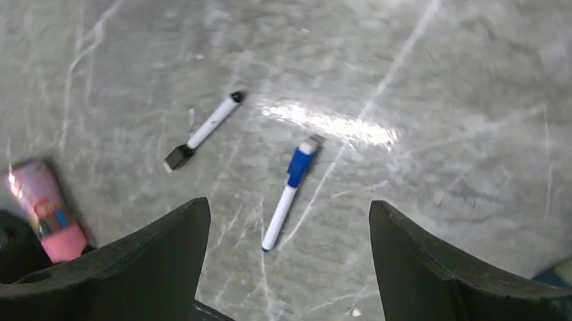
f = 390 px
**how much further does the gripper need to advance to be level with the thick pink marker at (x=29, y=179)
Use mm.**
181 mm more.

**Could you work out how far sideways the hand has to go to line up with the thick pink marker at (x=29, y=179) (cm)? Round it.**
Probably 30 cm left.

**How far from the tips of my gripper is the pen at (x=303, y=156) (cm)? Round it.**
Estimated at 14 cm.

